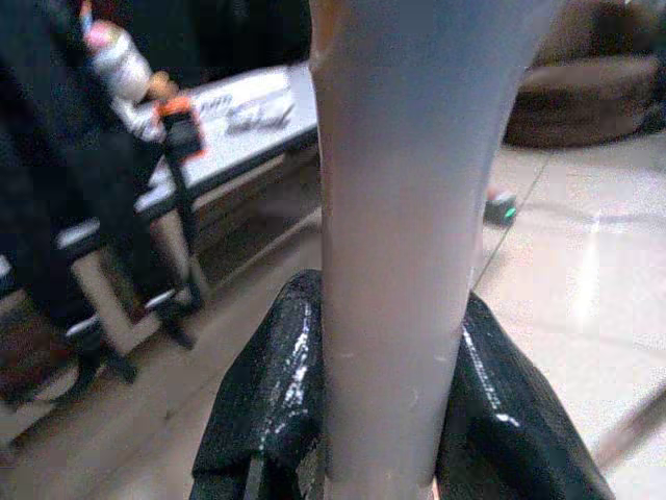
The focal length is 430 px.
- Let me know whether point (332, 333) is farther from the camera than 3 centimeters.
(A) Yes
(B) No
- A
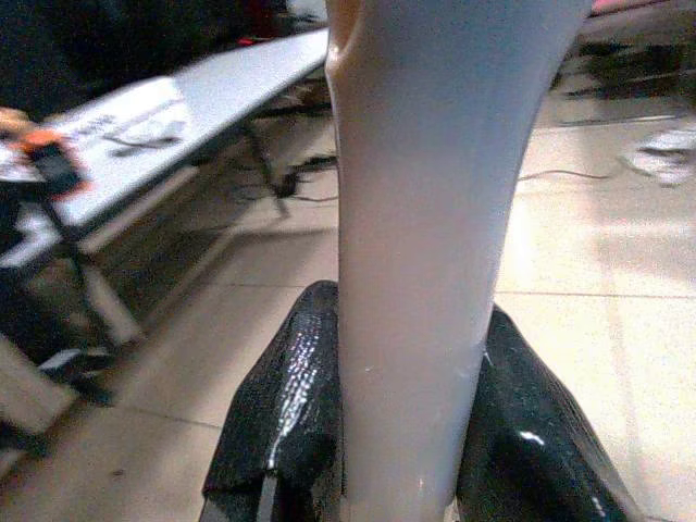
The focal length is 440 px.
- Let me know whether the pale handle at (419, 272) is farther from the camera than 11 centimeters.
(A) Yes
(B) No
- B
